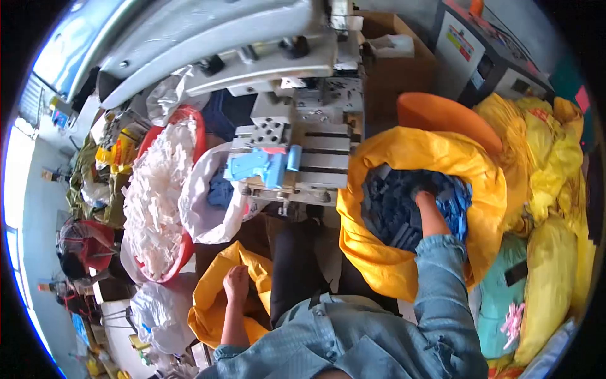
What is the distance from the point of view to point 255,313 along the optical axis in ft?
3.082

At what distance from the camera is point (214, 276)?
0.658 metres

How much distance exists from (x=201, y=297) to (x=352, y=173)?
692 millimetres

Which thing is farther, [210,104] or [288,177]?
[210,104]

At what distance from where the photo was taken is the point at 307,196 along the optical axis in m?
0.392

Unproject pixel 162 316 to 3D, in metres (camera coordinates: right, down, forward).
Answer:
(-0.565, 0.481, 0.500)

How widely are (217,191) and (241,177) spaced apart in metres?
0.655

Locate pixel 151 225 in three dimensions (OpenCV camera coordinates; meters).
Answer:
(-0.720, 0.139, 0.697)

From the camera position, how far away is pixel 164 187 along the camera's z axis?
2.384ft

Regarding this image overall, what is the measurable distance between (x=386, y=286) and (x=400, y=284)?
33 mm

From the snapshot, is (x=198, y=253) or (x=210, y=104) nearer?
(x=198, y=253)

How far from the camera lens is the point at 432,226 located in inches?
15.22

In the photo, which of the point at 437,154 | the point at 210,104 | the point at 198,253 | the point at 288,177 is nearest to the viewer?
the point at 288,177

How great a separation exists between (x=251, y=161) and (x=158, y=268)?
80.4 centimetres

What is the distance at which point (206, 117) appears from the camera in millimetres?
1047

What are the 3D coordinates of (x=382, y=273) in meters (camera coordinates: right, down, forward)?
(0.174, 0.175, 0.386)

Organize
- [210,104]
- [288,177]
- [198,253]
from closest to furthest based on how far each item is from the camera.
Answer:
[288,177] → [198,253] → [210,104]

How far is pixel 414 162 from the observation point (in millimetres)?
429

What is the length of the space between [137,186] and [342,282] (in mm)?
1002

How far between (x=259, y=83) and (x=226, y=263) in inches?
27.26

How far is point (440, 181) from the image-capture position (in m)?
0.547

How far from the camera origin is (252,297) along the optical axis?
103.7 cm

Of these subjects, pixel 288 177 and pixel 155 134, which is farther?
pixel 155 134
